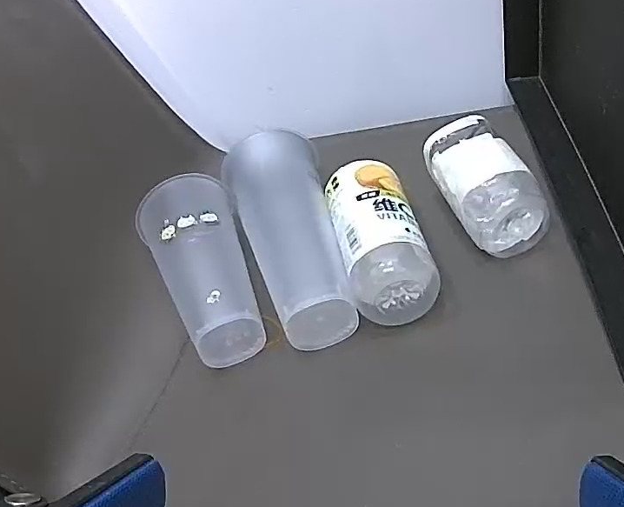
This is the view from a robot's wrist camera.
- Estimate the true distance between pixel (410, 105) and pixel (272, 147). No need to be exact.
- Measured point to point, pixel (410, 105) and pixel (272, 147) are 18 cm apart.
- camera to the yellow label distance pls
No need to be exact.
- From the lens, the yellow label is about 44 cm away.
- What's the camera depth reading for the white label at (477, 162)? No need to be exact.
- The camera is separated from the white label at (477, 162) by 45 cm.
